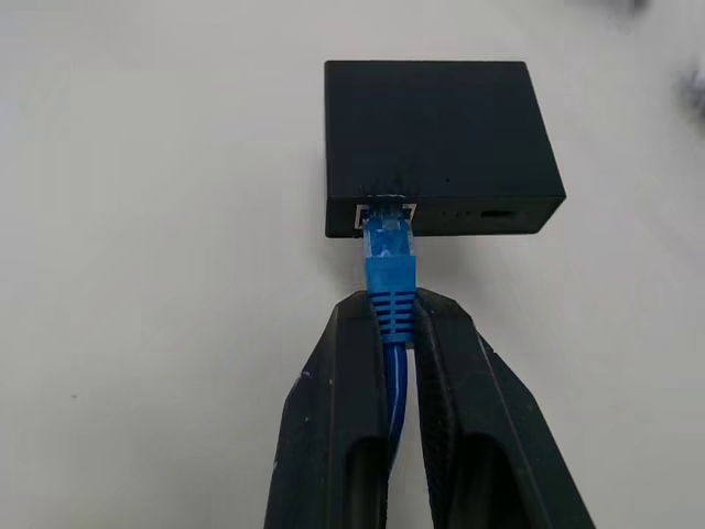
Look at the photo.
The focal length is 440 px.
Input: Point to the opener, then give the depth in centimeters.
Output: I can't tell, because I don't see any opener.
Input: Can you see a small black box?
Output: Yep
